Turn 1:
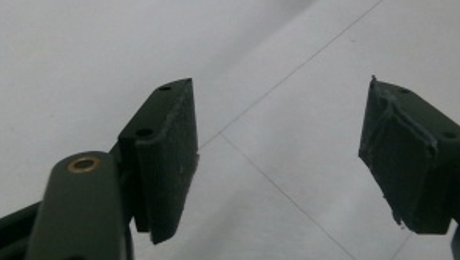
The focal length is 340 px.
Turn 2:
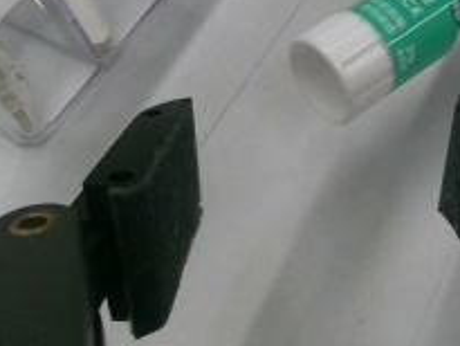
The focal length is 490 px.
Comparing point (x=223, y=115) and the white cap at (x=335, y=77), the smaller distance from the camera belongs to the white cap at (x=335, y=77).
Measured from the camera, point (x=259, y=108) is 18.0 centimeters away.
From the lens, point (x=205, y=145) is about 17.8 centimeters away.
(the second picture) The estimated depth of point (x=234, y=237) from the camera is 16.0 centimeters.
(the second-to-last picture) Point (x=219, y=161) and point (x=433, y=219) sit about 9.6 centimeters from each other.
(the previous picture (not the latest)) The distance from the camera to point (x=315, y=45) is 18.8 centimeters.
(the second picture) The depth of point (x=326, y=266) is 15.0 centimeters.
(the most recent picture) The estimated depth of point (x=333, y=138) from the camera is 16.9 centimeters.
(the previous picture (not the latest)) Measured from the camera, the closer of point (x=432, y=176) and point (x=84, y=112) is point (x=432, y=176).
